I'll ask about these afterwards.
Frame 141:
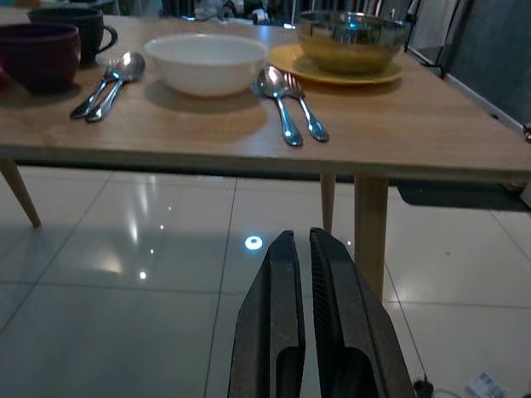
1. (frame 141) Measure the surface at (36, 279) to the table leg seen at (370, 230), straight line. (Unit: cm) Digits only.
106.8
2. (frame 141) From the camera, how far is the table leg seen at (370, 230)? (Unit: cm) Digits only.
48.0
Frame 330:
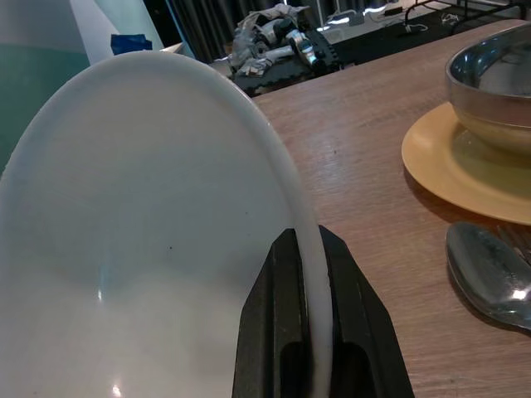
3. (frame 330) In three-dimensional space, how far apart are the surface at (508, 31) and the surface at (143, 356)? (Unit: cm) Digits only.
33.9
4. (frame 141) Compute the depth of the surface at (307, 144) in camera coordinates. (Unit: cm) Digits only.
34.1
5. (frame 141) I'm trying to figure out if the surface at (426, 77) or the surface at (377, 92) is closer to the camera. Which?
surface at (377, 92)
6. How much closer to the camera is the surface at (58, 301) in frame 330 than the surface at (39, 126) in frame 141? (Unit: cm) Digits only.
20.9
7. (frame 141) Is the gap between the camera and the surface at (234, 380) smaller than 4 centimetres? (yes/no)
no
